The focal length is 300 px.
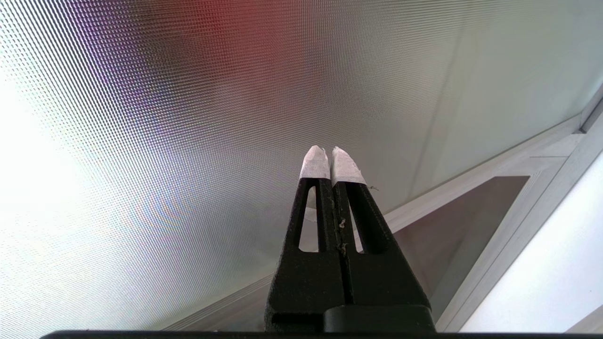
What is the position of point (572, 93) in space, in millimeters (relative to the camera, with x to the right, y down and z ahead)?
(304, -86, 340)

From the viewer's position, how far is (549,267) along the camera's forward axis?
1.570 ft

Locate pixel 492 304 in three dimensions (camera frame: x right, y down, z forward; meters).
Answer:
(0.393, 0.280, 0.626)

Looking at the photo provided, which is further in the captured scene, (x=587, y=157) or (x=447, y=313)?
(x=447, y=313)

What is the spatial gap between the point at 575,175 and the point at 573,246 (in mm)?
106

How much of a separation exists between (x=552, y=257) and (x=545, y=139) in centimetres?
22.8

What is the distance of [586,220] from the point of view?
0.415 metres

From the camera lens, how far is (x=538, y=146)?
1.204 feet

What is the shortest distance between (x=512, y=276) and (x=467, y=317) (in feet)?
0.662

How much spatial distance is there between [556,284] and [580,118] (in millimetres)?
264

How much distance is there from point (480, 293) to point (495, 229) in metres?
0.220

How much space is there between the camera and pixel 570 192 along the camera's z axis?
1.438ft

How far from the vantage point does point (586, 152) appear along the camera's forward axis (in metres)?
0.392

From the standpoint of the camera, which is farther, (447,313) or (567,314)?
(447,313)

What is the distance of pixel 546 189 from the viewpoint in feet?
1.425

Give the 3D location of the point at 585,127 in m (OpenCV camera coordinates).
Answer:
(0.351, -0.053, 0.373)

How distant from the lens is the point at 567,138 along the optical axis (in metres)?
0.377

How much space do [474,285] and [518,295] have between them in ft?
0.254

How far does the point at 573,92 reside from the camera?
339 mm

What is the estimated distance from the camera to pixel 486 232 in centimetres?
50.2

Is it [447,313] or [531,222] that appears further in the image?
[447,313]
